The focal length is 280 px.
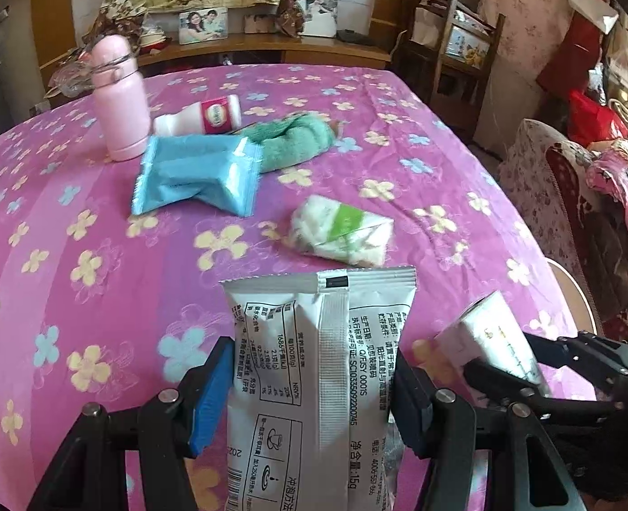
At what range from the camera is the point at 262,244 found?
0.745ft

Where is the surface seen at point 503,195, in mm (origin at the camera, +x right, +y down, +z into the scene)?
(290, -96, 345)

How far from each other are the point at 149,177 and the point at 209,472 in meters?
0.259

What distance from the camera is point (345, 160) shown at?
0.318 meters

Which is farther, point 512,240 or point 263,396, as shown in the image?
point 512,240

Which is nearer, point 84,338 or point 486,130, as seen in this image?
point 84,338

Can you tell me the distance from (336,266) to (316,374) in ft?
0.447

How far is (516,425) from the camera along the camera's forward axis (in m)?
0.053

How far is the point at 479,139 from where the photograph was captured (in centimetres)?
140.7

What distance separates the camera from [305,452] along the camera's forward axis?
3.11 inches

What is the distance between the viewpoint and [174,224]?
229mm

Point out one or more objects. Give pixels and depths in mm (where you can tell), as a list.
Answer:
- pink flowered table (57, 278)
- covered sofa (582, 196)
- pink label (208, 118): 294 mm
- wooden chair (445, 40)
- carton (488, 341): 136 mm
- pink flask (120, 97): 220 mm

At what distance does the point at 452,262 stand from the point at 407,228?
55mm

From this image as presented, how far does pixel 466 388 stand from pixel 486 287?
108mm

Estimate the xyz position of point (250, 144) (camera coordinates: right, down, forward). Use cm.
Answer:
(-6.0, -10.7, 24.6)

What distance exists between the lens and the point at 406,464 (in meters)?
0.135

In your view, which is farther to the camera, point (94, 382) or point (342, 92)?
point (342, 92)

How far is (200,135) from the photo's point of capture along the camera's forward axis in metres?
0.243
